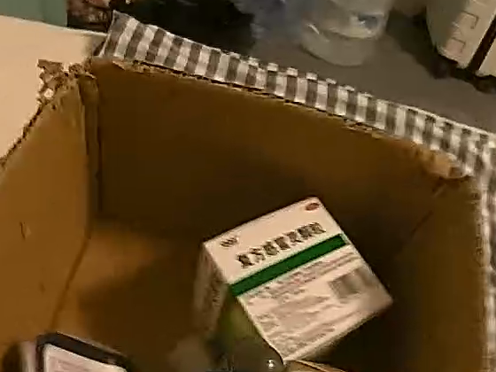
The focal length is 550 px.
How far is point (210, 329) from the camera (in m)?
0.301
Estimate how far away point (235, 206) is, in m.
0.332
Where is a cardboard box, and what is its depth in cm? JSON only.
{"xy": [87, 234], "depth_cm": 34.6}
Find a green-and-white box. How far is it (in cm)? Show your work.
Position in the image: (283, 274)
Edges: (210, 336), (347, 238)
Span in pixels = sqrt((347 - 210)**2 + (336 - 238)**2) = 168 px
Actual span ~ 9.2 cm
Depth = focal length * actual span / span in pixels = 550 * 9.2 / 168 = 30.1 cm
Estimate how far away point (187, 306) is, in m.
0.351
